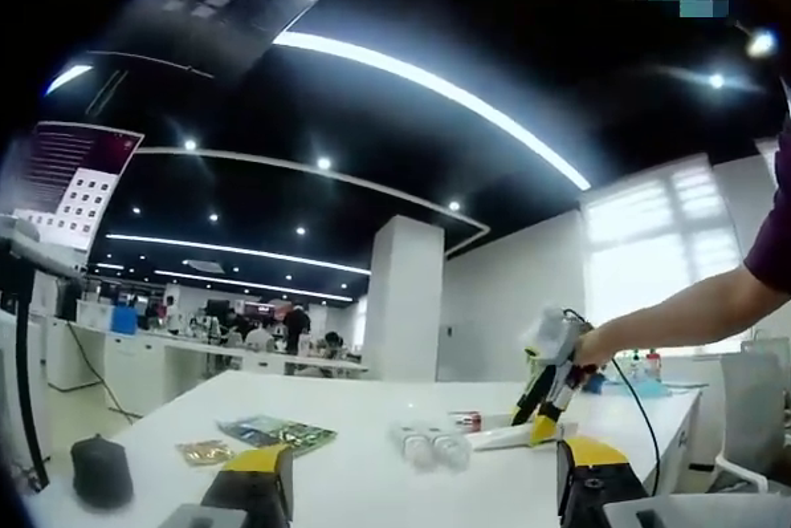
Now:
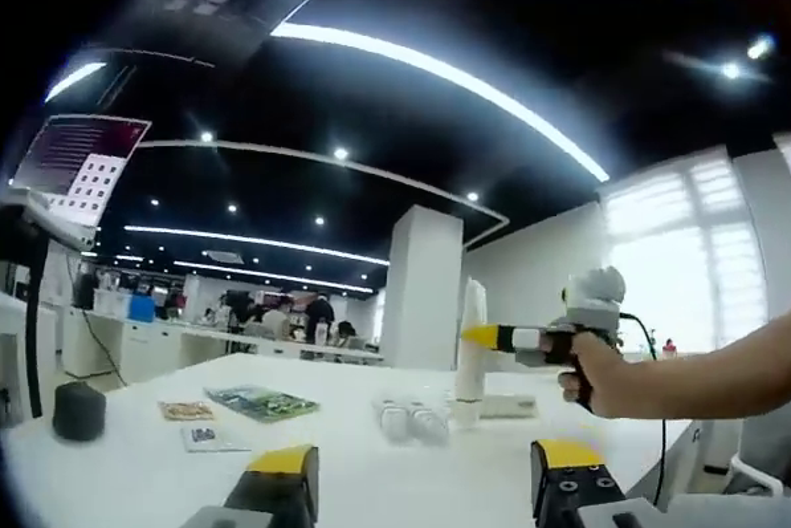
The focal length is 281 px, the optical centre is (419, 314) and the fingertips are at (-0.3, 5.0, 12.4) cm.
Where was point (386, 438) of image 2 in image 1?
[408, 468]
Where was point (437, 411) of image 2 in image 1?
[456, 437]
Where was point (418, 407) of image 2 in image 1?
[437, 434]
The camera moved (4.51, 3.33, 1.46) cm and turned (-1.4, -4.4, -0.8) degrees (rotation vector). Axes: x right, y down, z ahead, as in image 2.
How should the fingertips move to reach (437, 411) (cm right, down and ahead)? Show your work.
Match in image 1: (456, 437)
Lens distortion: small
Corrected for the turn = (456, 437) rotated by (1.4, 4.4, 0.8) degrees = (476, 431)
Shift in x = 476 - 437 = 39 px
Pixels from centre = 476 - 419 = 57 px
Depth = (focal length * move right - pixels from centre * move ahead) / shift = (281 * 4.51 - 57 * 1.46) / 39 = (1267.31 - 83.22) / 39 = 1184.09 / 39 = 30.4 cm
Right of the camera: about 2.1 cm
Down from the camera: about 11.0 cm
Offset = (right, down, depth) - fingertips = (2.1, 11.0, 30.4) - (-0.3, 5.0, 12.4) = (2.4, 6.0, 18.0) cm
Between the fingers? no
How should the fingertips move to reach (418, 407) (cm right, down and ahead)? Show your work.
Match in image 1: (437, 434)
Lens distortion: small
Corrected for the turn = (437, 434) rotated by (1.4, 4.4, 0.8) degrees = (457, 427)
Shift in x = 457 - 418 = 39 px
Pixels from centre = 457 - 419 = 38 px
Depth = (focal length * move right - pixels from centre * move ahead) / shift = (281 * 4.51 - 38 * 1.46) / 39 = (1267.31 - 55.48) / 39 = 1211.83 / 39 = 31.1 cm
Right of the camera: about -0.2 cm
Down from the camera: about 10.6 cm
Offset = (right, down, depth) - fingertips = (-0.2, 10.6, 31.1) - (-0.3, 5.0, 12.4) = (0.1, 5.6, 18.7) cm
Between the fingers? no
